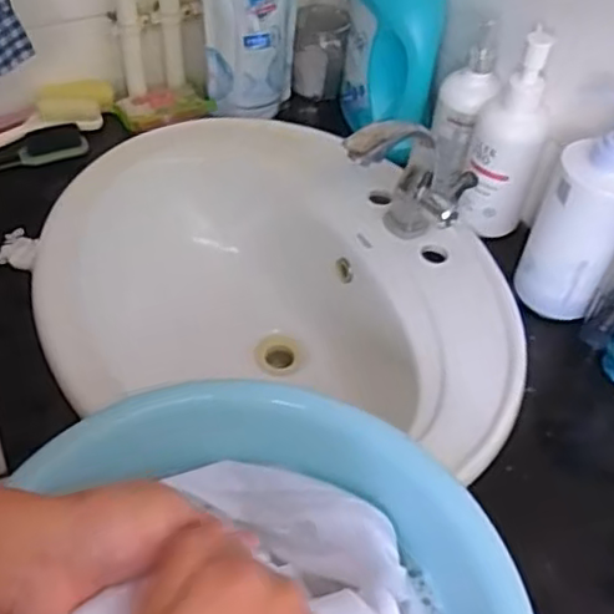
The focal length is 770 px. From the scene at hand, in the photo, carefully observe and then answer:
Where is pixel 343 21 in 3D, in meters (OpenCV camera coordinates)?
(0.047, -0.372, 0.992)

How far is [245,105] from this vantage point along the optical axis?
0.95 metres

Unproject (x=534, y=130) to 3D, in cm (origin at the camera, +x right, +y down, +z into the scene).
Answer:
(22.1, -17.3, 76.1)

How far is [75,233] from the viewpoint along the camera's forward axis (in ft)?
2.79

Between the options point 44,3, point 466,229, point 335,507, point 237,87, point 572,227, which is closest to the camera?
point 335,507

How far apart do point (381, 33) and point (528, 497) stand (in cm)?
51.2

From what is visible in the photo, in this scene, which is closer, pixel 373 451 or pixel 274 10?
pixel 373 451

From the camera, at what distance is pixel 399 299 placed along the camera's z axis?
0.81 m

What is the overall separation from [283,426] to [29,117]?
0.58 m

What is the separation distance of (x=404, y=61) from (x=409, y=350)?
1.072 feet

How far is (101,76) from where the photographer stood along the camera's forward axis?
0.95 metres

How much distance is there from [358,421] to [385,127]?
0.30 metres

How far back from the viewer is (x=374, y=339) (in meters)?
0.83

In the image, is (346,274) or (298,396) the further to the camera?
(346,274)

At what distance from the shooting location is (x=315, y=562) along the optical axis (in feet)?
1.76

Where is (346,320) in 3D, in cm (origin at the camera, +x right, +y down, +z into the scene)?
(4.3, 1.5, 85.2)

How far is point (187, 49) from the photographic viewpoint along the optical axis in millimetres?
982

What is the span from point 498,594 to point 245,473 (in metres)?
0.19

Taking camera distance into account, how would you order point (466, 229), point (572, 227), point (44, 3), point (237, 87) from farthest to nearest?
point (44, 3) → point (237, 87) → point (466, 229) → point (572, 227)

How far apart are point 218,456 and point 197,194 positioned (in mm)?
414

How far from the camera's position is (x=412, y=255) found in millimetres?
826

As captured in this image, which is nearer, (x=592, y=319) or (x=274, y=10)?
(x=592, y=319)

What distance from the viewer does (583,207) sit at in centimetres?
68.9
